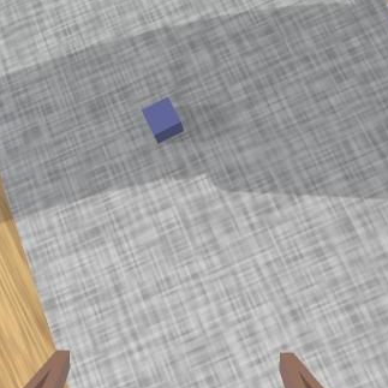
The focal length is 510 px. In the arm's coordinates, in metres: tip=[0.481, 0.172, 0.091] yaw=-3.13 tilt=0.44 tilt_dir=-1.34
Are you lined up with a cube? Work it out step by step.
Cube: pixel (162, 120)
Spot straight below the gripper: (201, 328)
Error right in the picture: about -0.024 m
Error up in the picture: about 0.137 m
Picture right, in the arm's axes = (cos(yaw), sin(yaw)) = (cos(-3.13), sin(-3.13)) = (-1.000, -0.012)
Picture up, in the arm's axes = (-sin(yaw), cos(yaw)) = (0.012, -1.000)
Move = error right * picture right + error up * picture up = -0.024 * (-1.000, -0.012) + 0.137 * (0.012, -1.000) = (0.026, -0.137) m
Goal = tip + move = (0.481, 0.172) + (0.026, -0.137) = (0.507, 0.035) m
Distance to move = sqrt(0.026^2 + (-0.137)^2) = 0.139 m
Lined up (within 0.02 m)? 0.139 >= 0.02, so no
